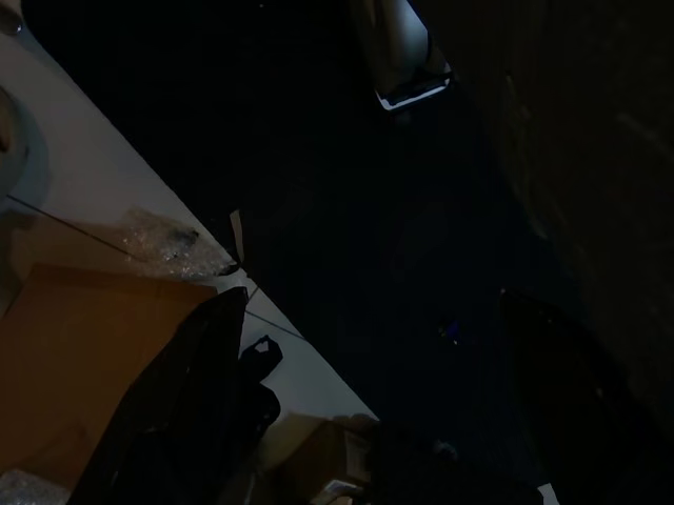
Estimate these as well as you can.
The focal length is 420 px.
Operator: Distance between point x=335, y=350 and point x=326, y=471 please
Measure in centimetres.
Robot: 26.0 cm
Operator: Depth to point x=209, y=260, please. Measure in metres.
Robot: 0.712 m
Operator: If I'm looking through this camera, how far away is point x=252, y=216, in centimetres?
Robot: 71.3 cm
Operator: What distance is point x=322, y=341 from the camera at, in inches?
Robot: 33.5 in
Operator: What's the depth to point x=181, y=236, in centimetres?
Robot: 69.4 cm
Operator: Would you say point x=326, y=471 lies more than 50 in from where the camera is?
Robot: no
